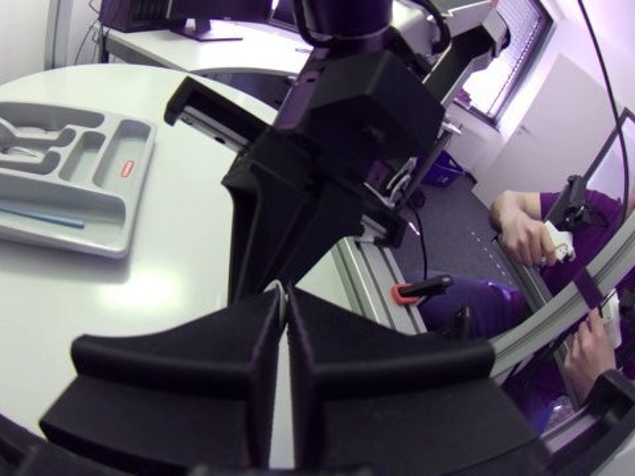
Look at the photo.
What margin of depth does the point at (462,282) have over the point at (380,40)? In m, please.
about 0.636m

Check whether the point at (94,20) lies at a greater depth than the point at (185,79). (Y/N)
Y

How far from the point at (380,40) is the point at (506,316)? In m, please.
about 0.882m

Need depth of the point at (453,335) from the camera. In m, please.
about 0.363m

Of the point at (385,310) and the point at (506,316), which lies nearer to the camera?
the point at (385,310)

